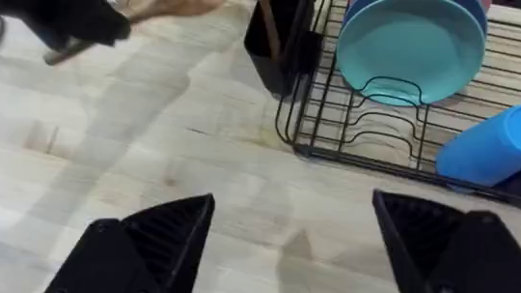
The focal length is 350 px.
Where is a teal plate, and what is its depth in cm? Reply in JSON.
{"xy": [410, 46], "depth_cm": 45.3}
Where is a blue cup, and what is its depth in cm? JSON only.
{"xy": [510, 140], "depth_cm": 33.7}
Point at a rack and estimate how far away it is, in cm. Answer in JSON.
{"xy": [341, 129], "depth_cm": 52.1}
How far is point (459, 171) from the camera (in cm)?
43.0
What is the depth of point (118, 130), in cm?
53.9
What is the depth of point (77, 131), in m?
0.542
